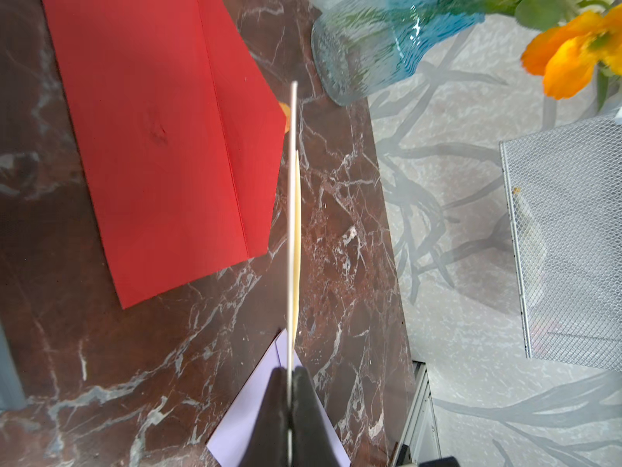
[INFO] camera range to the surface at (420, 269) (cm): 65.3
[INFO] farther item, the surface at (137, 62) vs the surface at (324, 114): surface at (324, 114)
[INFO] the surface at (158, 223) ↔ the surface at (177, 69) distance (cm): 11.6
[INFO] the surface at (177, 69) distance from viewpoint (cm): 19.6
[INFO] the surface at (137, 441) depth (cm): 15.2
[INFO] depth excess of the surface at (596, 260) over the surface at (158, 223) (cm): 31.1
